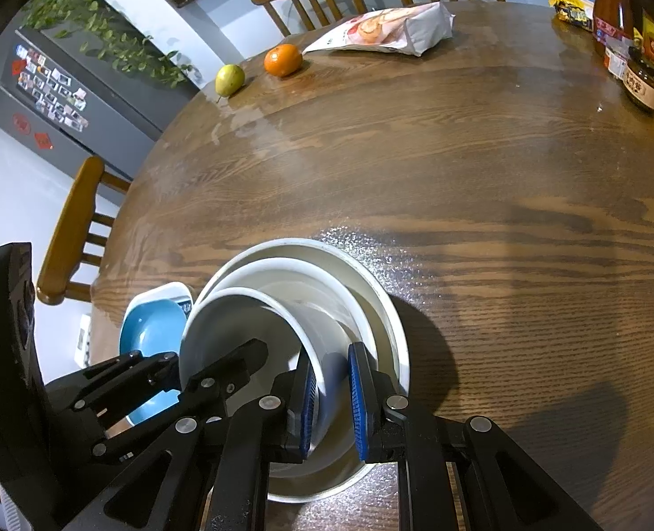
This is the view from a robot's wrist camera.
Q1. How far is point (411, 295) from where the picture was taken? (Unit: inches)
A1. It's about 7 inches away.

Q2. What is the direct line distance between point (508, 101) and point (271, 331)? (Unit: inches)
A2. That's roughly 11 inches.

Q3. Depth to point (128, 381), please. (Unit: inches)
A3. It's 4 inches away.

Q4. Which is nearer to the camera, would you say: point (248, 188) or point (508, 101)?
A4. It looks like point (508, 101) is nearer.

